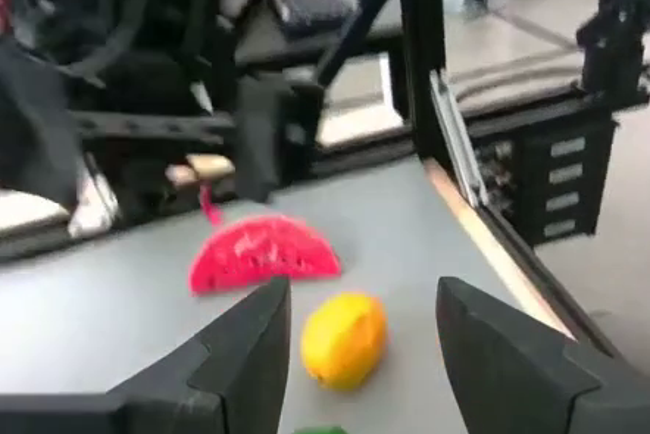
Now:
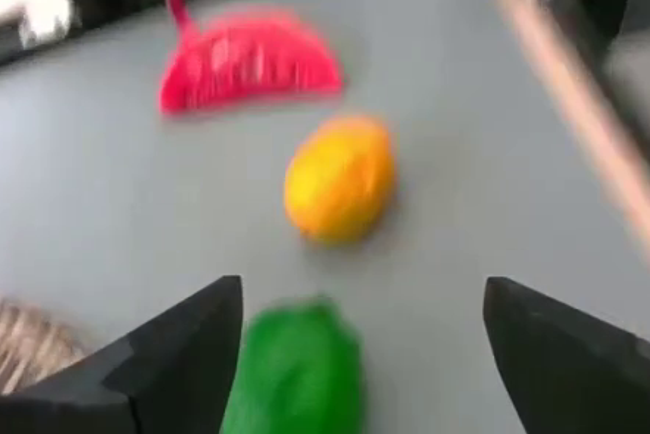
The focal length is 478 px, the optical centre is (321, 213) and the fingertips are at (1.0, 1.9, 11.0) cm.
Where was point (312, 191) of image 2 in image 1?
[327, 343]
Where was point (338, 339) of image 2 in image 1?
out of view
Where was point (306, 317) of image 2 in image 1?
out of view
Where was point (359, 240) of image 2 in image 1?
[360, 386]
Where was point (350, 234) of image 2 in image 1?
[354, 381]
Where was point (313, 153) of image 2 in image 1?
[325, 315]
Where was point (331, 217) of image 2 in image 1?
[342, 362]
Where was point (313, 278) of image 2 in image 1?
[328, 415]
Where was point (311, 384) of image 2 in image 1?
out of view
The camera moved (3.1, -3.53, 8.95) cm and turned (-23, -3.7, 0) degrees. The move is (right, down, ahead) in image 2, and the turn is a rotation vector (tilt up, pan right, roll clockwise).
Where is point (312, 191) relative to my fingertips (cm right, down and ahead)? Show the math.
In image 1: (327, 343)
Lens distortion: small
Without the rotation = (327, 343) rotated by (23, 3.7, 0) degrees = (358, 148)
Disparity in x = 358 - 312 = 46 px
Pixels from centre = 358 - 321 = 37 px
Depth = (focal length × move right - pixels from centre × move ahead) / disparity = (478 × 3.1 - 37 × 8.95) / 46 = (1481.8 - 331.15) / 46 = 1150.65 / 46 = 25.0 cm
Right of the camera = (x - centre x) × depth / focal length = (312 - 321) × 25.0 / 478 = -0.5 cm
Down from the camera = (y - centre y) × depth / focal length = (191 - 213) × 25.0 / 478 = -1.2 cm
From the fingertips = (right, down, depth) - fingertips = (-0.5, -1.2, 25.0) - (1.0, 1.9, 11.0) = (-1.5, -3.1, 14.0) cm
Is that point where the fingertips would close? no
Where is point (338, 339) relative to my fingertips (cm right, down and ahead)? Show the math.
In image 1: out of view, so can't triangulate
Depth by eye ≈ 21.2 cm
Right of the camera = (x - centre x) × depth / focal length = (338 - 321) × 21.2 / 478 = 0.8 cm
Down from the camera = (y - centre y) × depth / focal length = (339 - 213) × 21.2 / 478 = 5.6 cm
From the fingertips = (right, down, depth) - fingertips = (0.8, 5.6, 21.2) - (1.0, 1.9, 11.0) = (-0.2, 3.7, 10.2) cm
Is that point where the fingertips would close? no
